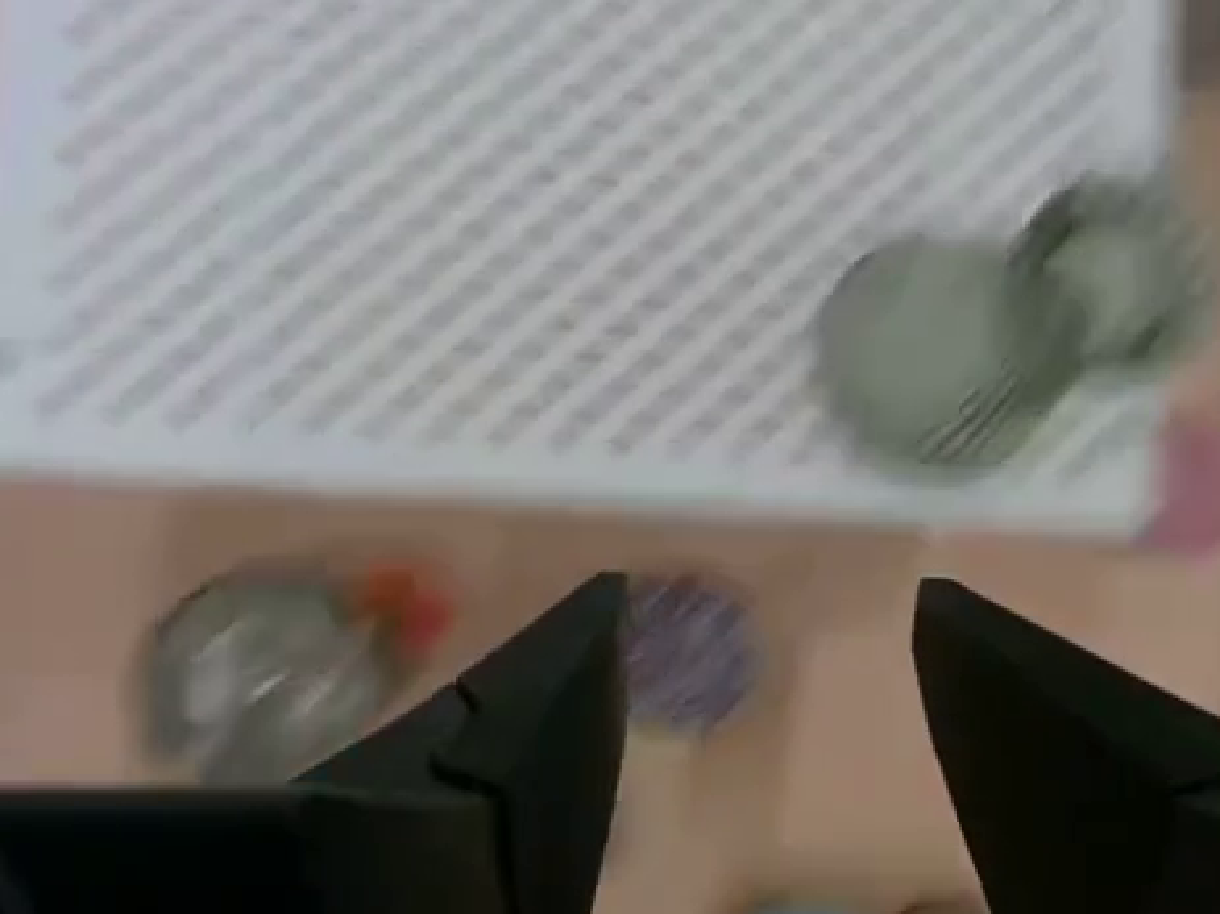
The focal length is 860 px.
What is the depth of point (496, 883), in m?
0.06
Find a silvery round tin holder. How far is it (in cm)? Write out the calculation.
Pixel: (270, 675)
Edge pixels: (147, 745), (355, 615)
Size in the image = √((355 - 147)² + (745 - 615)²) = 245 px
Actual size ≈ 7.8 cm
Distance from the camera = focal length · actual size / size in the image = 860 · 7.8 / 245 = 27.4 cm
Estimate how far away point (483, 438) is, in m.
0.23
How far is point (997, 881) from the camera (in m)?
0.08
